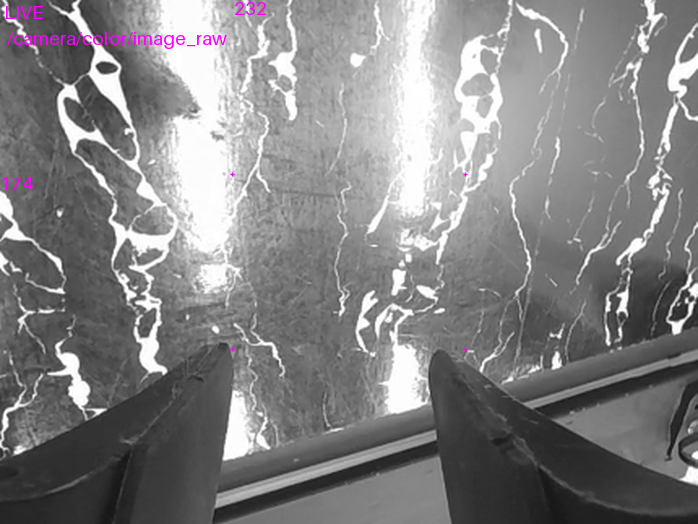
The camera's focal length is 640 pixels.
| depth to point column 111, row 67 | 22.5 cm |
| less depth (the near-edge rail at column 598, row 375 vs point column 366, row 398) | Point column 366, row 398 |
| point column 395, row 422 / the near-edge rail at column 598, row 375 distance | 15.7 cm |
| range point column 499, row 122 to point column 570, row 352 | 17.3 cm |
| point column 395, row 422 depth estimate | 36.5 cm |
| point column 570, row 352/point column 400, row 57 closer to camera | Point column 400, row 57 |
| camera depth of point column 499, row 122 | 30.4 cm |
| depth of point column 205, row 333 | 28.8 cm |
